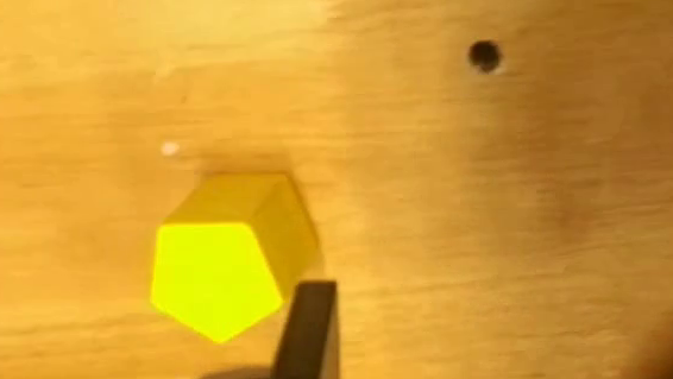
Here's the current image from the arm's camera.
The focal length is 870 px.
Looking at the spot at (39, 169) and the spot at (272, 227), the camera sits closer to the spot at (272, 227).
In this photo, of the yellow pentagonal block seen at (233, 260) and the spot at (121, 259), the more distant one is the spot at (121, 259).
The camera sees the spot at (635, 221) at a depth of 0.251m.
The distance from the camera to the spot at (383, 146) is 0.262m.
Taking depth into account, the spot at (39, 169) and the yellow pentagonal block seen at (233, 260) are 0.089m apart.
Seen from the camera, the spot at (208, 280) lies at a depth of 0.244m.
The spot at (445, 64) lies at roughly 0.249m from the camera.
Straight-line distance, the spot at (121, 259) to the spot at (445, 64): 0.128m.
